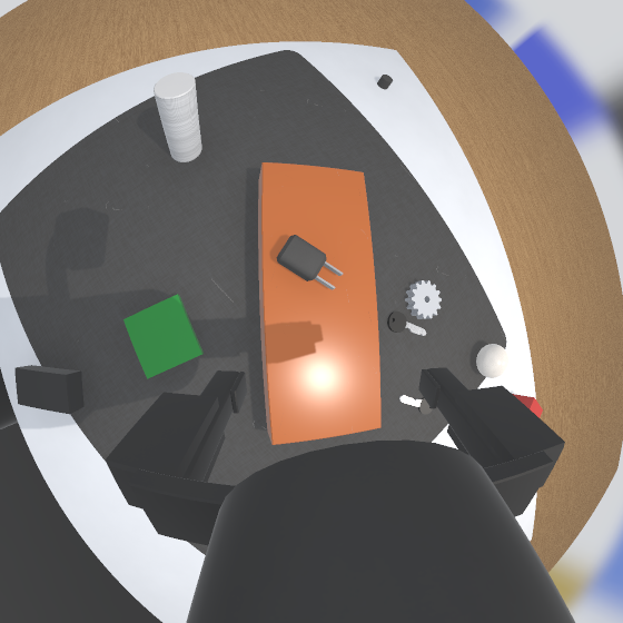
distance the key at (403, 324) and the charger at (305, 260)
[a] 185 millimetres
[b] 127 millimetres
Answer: b
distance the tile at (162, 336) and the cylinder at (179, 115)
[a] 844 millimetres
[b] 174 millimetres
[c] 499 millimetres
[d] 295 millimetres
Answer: b
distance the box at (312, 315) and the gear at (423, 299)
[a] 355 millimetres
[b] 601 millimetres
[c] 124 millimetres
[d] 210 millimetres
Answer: c
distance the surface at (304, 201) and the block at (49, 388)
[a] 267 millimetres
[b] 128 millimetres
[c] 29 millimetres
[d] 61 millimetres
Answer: a
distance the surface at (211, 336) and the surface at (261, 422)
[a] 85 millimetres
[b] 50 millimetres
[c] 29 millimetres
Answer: a
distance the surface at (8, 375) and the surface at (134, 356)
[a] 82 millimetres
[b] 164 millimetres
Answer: b
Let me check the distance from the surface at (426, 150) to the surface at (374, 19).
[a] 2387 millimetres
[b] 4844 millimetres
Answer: a
